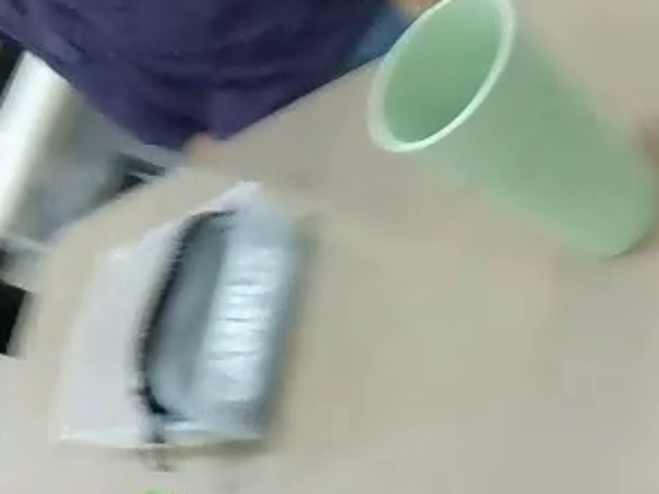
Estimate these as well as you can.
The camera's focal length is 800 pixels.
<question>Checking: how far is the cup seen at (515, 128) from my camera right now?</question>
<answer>Estimated at 341 mm.</answer>
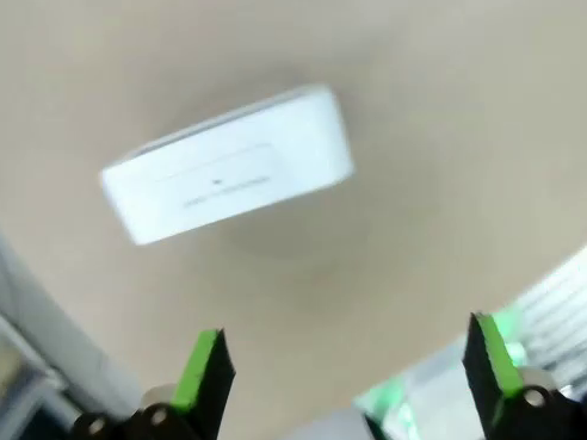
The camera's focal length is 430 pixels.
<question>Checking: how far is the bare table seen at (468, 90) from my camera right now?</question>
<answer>Estimated at 265 mm.</answer>
